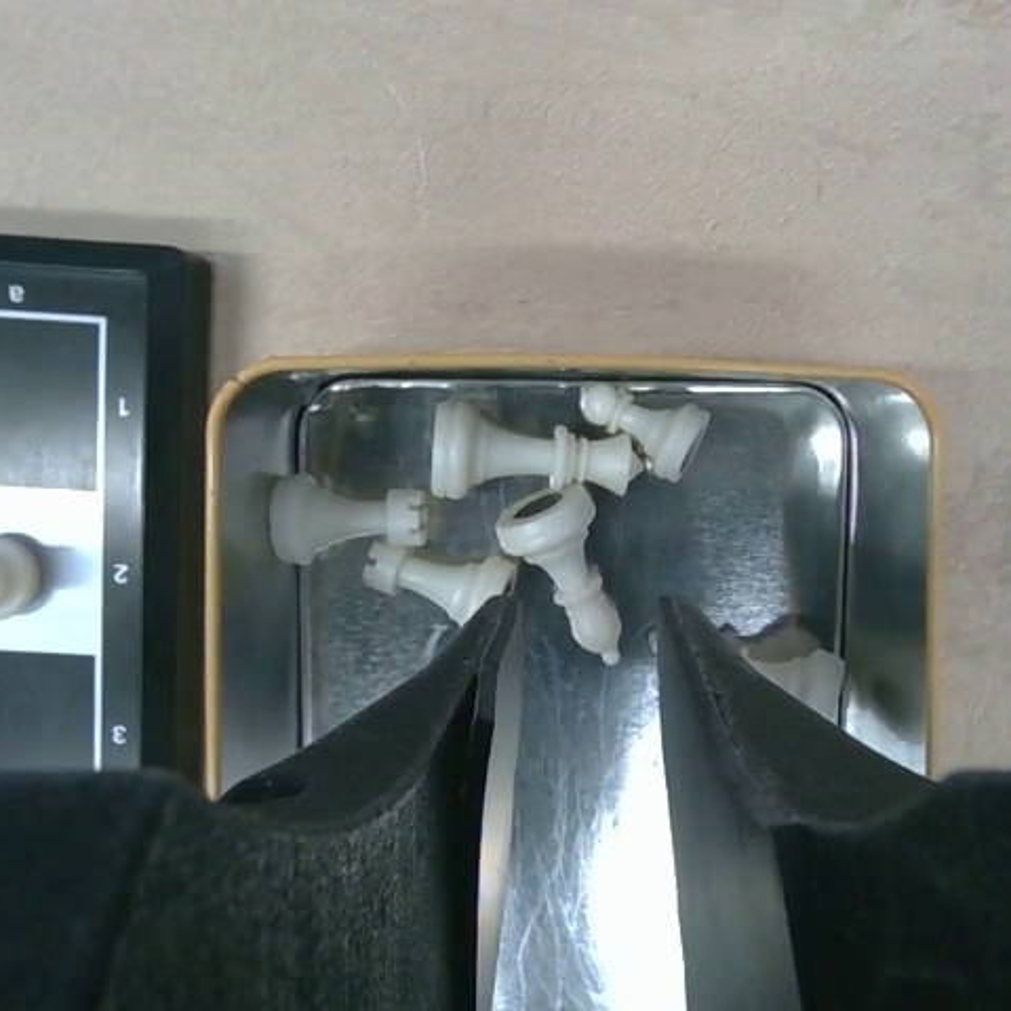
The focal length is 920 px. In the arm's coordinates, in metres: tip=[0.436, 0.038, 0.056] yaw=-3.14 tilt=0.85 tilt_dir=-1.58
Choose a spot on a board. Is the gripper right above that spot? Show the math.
Board: at (20, 346)
Spot straight below the gripper: (587, 588)
Offset right in the picture ≈ -0.106 m
Offset up in the picture ≈ 0.047 m
Picture right, in the arm's axes = (cos(yaw), sin(yaw)) = (cos(-3.14), sin(-3.14)) = (-1.000, -0.002)
Picture up, in the arm's axes = (-sin(yaw), cos(yaw)) = (0.002, -1.000)
Move = offset right × picture right + offset up × picture up = -0.106 × (-1.000, -0.002) + 0.047 × (0.002, -1.000) = (0.106, -0.047) m
New position = tip + move = (0.436, 0.038) + (0.106, -0.047) = (0.542, -0.009) m
Distance to move = √(0.106² + (-0.047)²) = 0.116 m
Lined up (within 0.02 m)? 0.116 ≥ 0.02, so no
